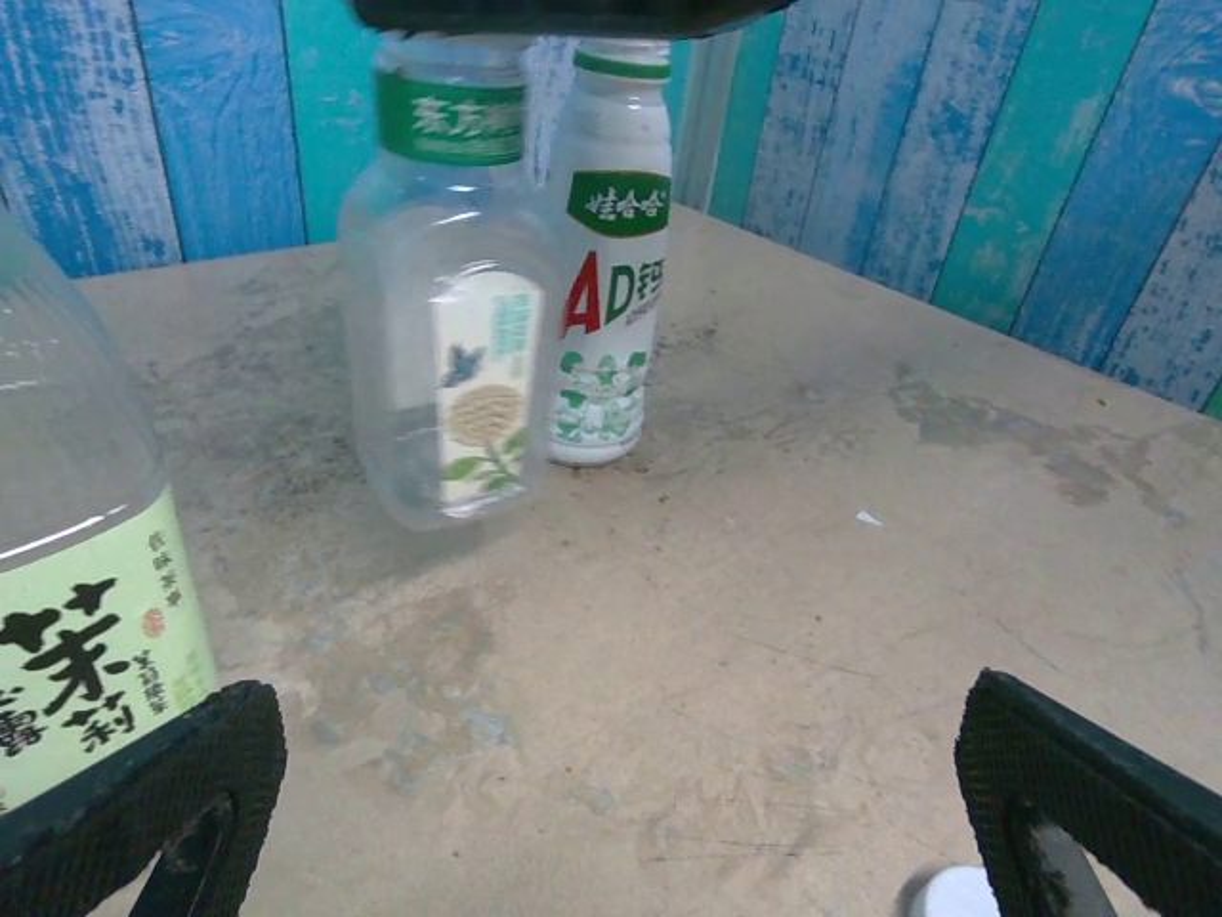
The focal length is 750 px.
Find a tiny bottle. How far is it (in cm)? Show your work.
Pixel: (443, 234)
Edge pixels: (351, 286), (553, 272)
Size in the image = sqrt((553 - 351)**2 + (286 - 272)**2) = 202 px
Actual size ~ 5.9 cm
Distance from the camera = focal length * actual size / size in the image = 750 * 5.9 / 202 = 21.9 cm
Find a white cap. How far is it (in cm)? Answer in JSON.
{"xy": [957, 883], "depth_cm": 22.5}
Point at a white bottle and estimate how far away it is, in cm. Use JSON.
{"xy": [608, 186], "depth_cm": 30.7}
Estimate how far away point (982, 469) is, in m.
0.44
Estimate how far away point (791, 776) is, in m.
0.25
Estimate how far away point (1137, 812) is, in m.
0.06
